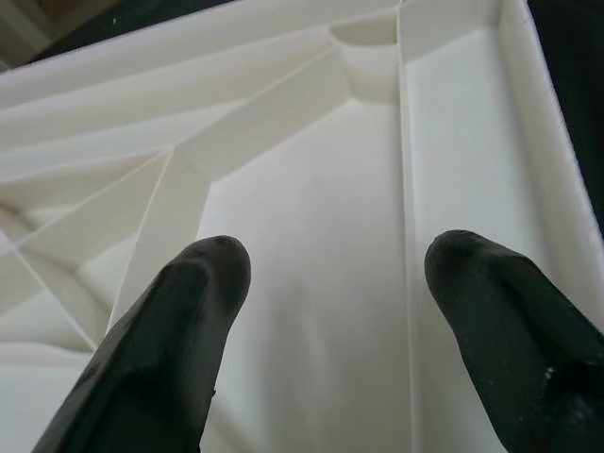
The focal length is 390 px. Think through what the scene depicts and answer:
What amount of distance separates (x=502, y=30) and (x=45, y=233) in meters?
0.230

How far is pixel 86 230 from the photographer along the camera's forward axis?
7.18 inches

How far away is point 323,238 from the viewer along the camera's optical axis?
15.4cm

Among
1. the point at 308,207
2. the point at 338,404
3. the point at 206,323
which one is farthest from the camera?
the point at 308,207

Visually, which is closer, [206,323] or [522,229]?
[206,323]

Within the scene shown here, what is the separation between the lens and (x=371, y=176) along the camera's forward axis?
0.161 meters

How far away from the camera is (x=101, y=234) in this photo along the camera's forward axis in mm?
184

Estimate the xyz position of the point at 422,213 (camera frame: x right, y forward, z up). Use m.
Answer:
(0.042, 0.142, 0.004)

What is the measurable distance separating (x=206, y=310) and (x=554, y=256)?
0.336 feet

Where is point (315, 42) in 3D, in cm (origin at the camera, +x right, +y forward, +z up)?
(0.4, 18.8, 9.0)

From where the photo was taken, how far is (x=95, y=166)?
20.1 cm

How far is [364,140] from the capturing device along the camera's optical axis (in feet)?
0.567

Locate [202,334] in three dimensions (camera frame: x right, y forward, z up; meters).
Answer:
(-0.019, 0.071, -0.020)

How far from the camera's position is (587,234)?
0.106 metres

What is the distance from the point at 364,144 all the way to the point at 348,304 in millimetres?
75

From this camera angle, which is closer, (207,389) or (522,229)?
(207,389)

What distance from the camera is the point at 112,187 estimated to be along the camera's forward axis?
18.0 cm

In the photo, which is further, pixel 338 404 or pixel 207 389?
pixel 338 404

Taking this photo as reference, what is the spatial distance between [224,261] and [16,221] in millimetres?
183

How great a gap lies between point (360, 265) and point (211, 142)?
95 millimetres

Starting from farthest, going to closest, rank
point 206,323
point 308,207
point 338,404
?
point 308,207 → point 338,404 → point 206,323

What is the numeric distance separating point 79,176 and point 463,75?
0.649 feet

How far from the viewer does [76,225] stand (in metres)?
0.182
